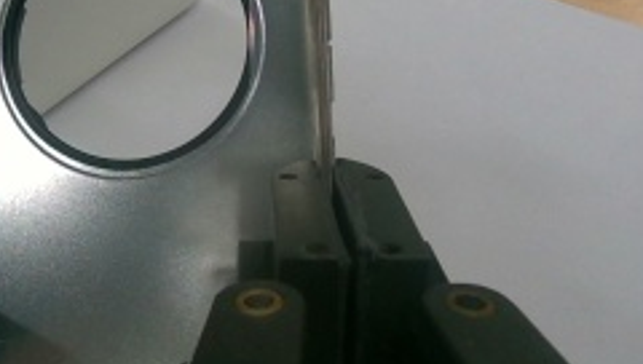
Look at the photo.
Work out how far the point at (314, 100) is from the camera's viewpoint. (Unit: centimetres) 10.4
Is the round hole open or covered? Open, you can see through it
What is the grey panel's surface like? Shiny with a fine speckle
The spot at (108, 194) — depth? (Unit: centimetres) 9.8
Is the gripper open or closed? The gripper is closed on the edge of a thin sheet.
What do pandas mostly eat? Giant pandas mostly eat bamboo.
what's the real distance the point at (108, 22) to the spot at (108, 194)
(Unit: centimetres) 24.1
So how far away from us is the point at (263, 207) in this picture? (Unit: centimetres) 10.0
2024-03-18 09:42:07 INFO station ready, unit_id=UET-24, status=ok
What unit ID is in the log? The unit ID in the log is UET-24.
